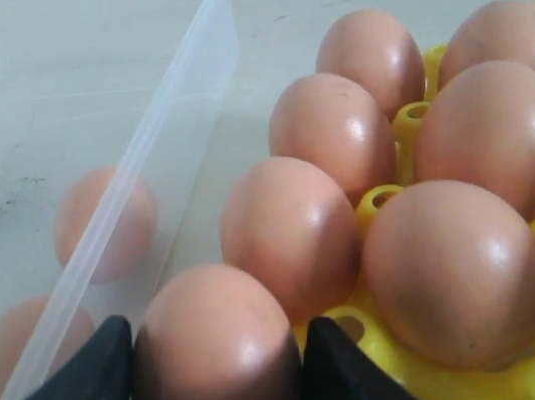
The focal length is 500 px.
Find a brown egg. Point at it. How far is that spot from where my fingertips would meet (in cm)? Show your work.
Where the fingertips would meet: pixel (220, 353), depth ≈ 12.0 cm
Brown egg: pixel (217, 363), depth ≈ 9.6 cm
Ahead = object depth - fingertip depth = 9.6 - 12.0 = -2.4 cm
Right of the fingertips ≈ -0.1 cm
Down from the fingertips ≈ -0.4 cm
Straight-line distance = √(ahead² + right² + down²) = √((-2.4)² + (-0.1)² + (-0.4)²) = 2.4 cm
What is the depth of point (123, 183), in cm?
19.2
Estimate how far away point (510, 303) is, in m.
0.12
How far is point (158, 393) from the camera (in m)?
0.10
